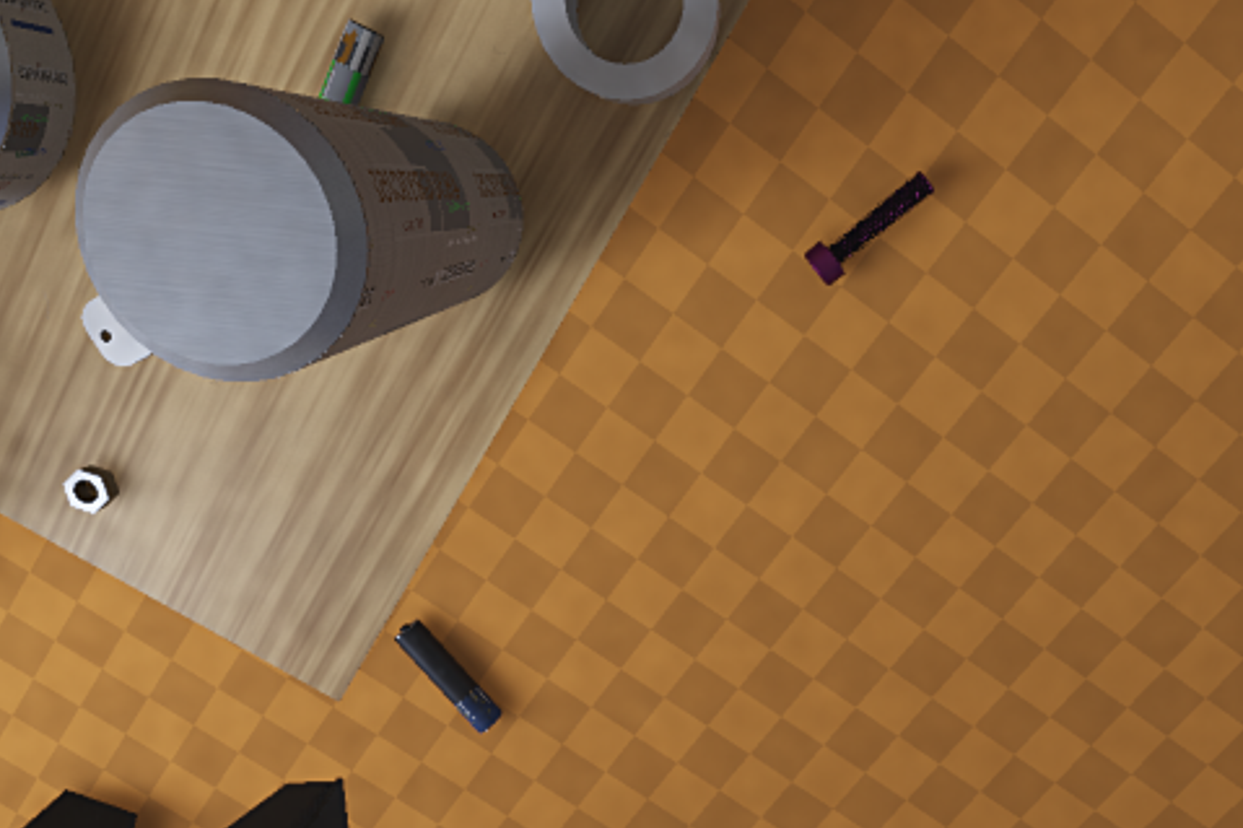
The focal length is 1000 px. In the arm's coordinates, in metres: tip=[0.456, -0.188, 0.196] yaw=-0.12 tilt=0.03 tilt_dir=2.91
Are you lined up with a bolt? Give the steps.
Bolt: pixel (868, 229)
Going straight down, the gripper lands at: (794, 379)
Offset right in the image: about 0.020 m
Offset up in the image: about 0.046 m
Image right, in the arm's axes = (cos(yaw), sin(yaw)) = (cos(-0.12), sin(-0.12)) = (0.993, -0.120)
Image up, in the arm's axes = (-sin(yaw), cos(yaw)) = (0.120, 0.993)
Move = offset right * image right + offset up * image up = 0.020 * (0.993, -0.120) + 0.046 * (0.120, 0.993) = (0.025, 0.043) m
Goal = tip + move = (0.456, -0.188) + (0.025, 0.043) = (0.481, -0.145) m
Length of the move = sqrt(0.025^2 + 0.043^2) = 0.050 m
Lined up (within 0.02 m)? 0.050 >= 0.02, so no
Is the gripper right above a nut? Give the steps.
Nut: pixel (99, 481)
Going straight down, the gripper lands at: (794, 379)
Offset right in the image: about -0.223 m
Offset up in the image: about -0.036 m
Image right, in the arm's axes = (cos(yaw), sin(yaw)) = (cos(-0.12), sin(-0.12)) = (0.993, -0.120)
Image up, in the arm's axes = (-sin(yaw), cos(yaw)) = (0.120, 0.993)
Move = offset right * image right + offset up * image up = -0.223 * (0.993, -0.120) + (-0.036) * (0.120, 0.993) = (-0.226, -0.009) m
Goal = tip + move = (0.456, -0.188) + (-0.226, -0.009) = (0.230, -0.197) m
Length of the move = sqrt((-0.226)^2 + (-0.009)^2) = 0.226 m
Lined up (within 0.02 m)? 0.226 >= 0.02, so no
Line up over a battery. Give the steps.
Battery: pixel (447, 676)
Going straight down, the gripper lands at: (794, 379)
Offset right in the image: about -0.114 m
Offset up in the image: about -0.101 m
Image right, in the arm's axes = (cos(yaw), sin(yaw)) = (cos(-0.12), sin(-0.12)) = (0.993, -0.120)
Image up, in the arm's axes = (-sin(yaw), cos(yaw)) = (0.120, 0.993)
Move = offset right * image right + offset up * image up = -0.114 * (0.993, -0.120) + (-0.101) * (0.120, 0.993) = (-0.125, -0.087) m
Goal = tip + move = (0.456, -0.188) + (-0.125, -0.087) = (0.331, -0.275) m
Length of the move = sqrt((-0.125)^2 + (-0.087)^2) = 0.152 m
Lined up before moving (within 0.02 m)? 0.152 >= 0.02, so no
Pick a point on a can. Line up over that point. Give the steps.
Can: pixel (284, 224)
Going straight down, the gripper lands at: (794, 379)
Offset right in the image: about -0.095 m
Offset up in the image: about 0.051 m
Image right, in the arm's axes = (cos(yaw), sin(yaw)) = (cos(-0.12), sin(-0.12)) = (0.993, -0.120)
Image up, in the arm's axes = (-sin(yaw), cos(yaw)) = (0.120, 0.993)
Move = offset right * image right + offset up * image up = -0.095 * (0.993, -0.120) + 0.051 * (0.120, 0.993) = (-0.088, 0.062) m
Goal = tip + move = (0.456, -0.188) + (-0.088, 0.062) = (0.368, -0.126) m
Length of the move = sqrt((-0.088)^2 + 0.062^2) = 0.108 m
Lined up before moving (within 0.02 m)? 0.108 >= 0.02, so no
